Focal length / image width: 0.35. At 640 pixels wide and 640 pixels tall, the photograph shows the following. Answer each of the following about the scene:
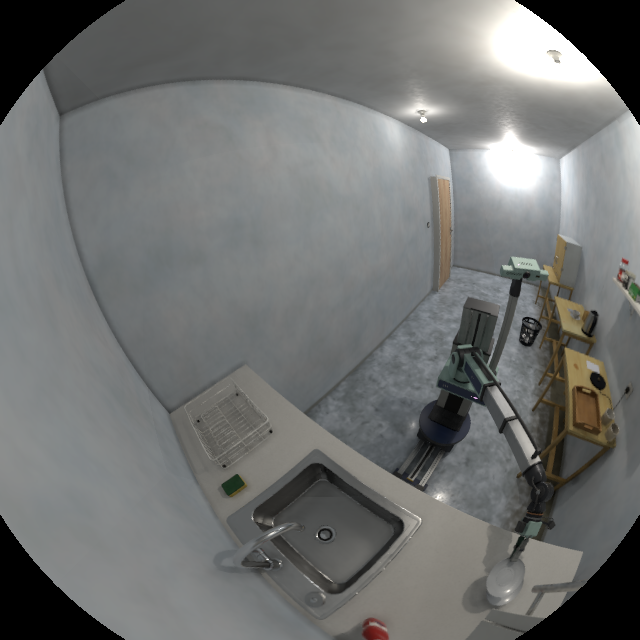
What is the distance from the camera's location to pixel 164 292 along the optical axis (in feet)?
3.161

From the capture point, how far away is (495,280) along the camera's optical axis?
3.717 m

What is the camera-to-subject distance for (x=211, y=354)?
49.15 inches

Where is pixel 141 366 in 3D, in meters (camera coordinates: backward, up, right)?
(-0.941, -0.253, -0.971)

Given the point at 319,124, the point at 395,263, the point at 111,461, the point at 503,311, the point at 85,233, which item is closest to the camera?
the point at 111,461

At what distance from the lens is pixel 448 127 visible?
190.1cm

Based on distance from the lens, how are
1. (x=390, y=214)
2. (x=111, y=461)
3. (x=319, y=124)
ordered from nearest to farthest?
1. (x=111, y=461)
2. (x=319, y=124)
3. (x=390, y=214)

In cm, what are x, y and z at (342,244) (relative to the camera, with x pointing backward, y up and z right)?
(-179.4, 62.6, 18.7)

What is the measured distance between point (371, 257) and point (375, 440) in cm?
169.8

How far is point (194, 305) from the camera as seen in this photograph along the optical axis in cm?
110.4

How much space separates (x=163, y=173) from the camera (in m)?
0.759

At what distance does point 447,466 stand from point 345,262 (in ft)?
6.242

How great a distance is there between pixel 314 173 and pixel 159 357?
156.5cm

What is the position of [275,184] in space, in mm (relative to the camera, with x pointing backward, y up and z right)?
(-1223, 851, -279)

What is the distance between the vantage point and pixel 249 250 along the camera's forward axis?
1251 millimetres

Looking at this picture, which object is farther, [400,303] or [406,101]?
[400,303]

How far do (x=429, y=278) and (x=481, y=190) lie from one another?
243.8 centimetres

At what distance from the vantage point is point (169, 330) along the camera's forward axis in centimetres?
102.9

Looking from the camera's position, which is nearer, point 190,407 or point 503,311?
point 190,407

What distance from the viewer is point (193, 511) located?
0.465 meters

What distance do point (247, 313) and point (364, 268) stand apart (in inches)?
48.45

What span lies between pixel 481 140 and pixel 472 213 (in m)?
1.747

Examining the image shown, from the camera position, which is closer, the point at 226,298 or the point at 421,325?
the point at 226,298
